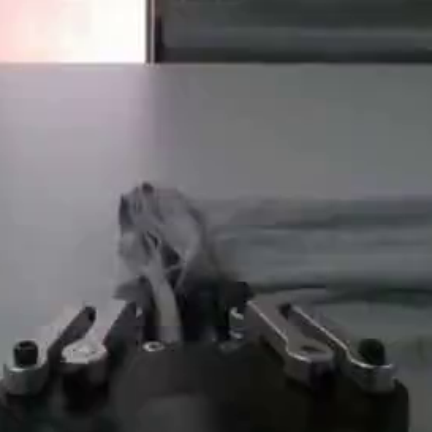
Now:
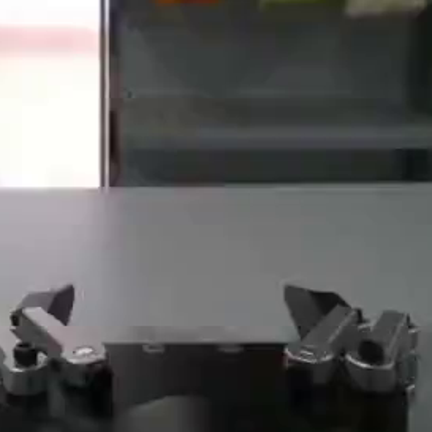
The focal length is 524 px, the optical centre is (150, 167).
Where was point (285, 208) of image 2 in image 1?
[340, 84]
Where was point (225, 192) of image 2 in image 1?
[276, 70]
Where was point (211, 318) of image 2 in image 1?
[257, 168]
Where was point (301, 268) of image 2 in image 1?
[355, 131]
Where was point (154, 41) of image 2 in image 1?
out of view
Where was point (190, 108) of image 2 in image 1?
[241, 10]
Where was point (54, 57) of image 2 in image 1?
out of view
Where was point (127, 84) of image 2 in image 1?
out of view
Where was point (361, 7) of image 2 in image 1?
out of view
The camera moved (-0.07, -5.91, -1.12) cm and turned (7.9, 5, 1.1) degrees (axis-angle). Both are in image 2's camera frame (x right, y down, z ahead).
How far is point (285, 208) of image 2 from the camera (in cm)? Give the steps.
In image 1: (340, 84)
Lens distortion: small
Without the rotation = (340, 84) rotated by (-7.9, -5, -1.1) degrees = (287, 155)
Parallax in y = 155 - 208 = -53 px
Pixels from centre = 155 - 167 = -12 px
Depth = (focal length * move down - pixels from centre * move ahead) / parallax = (524 * (-5.91) - (-12) * (-1.12)) / (-53) = (-3096.84 - 13.44) / (-53) = -3110.28 / (-53) = 58.7 cm
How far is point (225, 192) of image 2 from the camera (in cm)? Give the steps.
In image 1: (276, 70)
Lens distortion: small
Without the rotation = (276, 70) rotated by (-7.9, -5, -1.1) degrees = (226, 142)
Parallax in y = 142 - 192 = -50 px
Pixels from centre = 142 - 167 = -25 px
Depth = (focal length * move down - pixels from centre * move ahead) / parallax = (524 * (-5.91) - (-25) * (-1.12)) / (-50) = (-3096.84 - 28) / (-50) = -3124.84 / (-50) = 62.5 cm
